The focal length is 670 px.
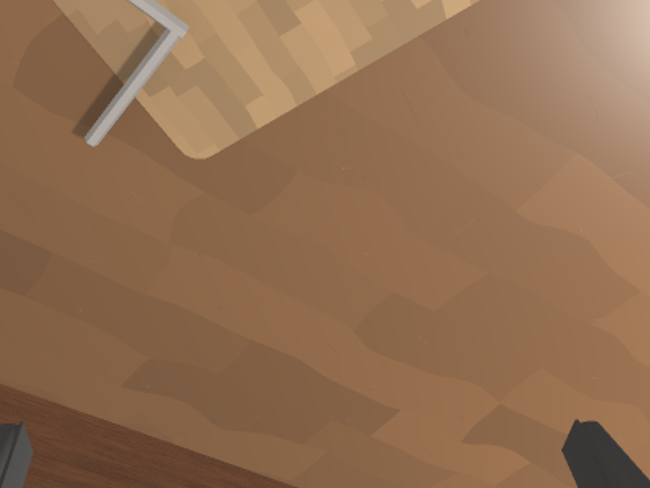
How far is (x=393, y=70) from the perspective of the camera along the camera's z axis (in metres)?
0.323

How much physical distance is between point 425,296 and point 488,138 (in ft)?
0.375

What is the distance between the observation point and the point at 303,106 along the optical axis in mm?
329

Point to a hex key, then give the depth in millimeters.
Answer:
(145,65), 298 millimeters

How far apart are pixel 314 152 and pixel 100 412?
0.257 metres

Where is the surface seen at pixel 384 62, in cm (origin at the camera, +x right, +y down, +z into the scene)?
(2.8, -8.7, 31.9)

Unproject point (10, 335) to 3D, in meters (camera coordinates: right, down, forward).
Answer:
(-0.199, 0.058, 0.408)

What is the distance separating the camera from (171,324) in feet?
1.366

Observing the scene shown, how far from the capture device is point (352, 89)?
0.326 m

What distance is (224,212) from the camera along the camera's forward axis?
36.5 cm

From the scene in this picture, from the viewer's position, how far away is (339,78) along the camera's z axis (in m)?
0.321

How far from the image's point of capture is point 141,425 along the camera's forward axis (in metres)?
0.479

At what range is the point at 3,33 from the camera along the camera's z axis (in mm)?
287
